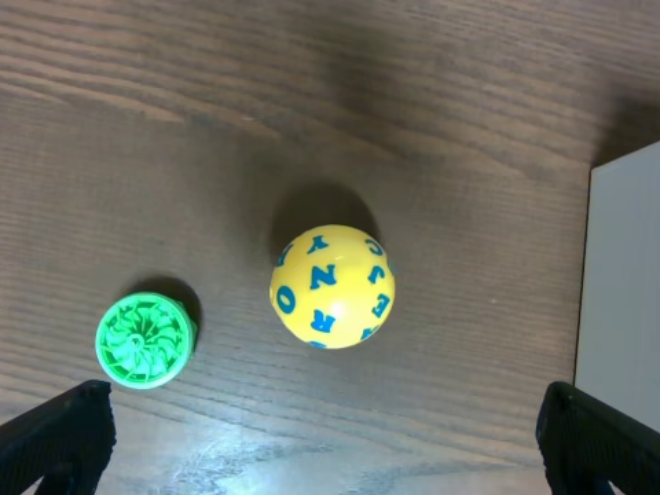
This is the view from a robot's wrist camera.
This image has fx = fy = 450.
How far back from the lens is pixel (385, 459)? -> 0.268m
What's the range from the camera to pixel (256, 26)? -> 0.290m
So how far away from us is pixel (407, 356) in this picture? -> 0.276m
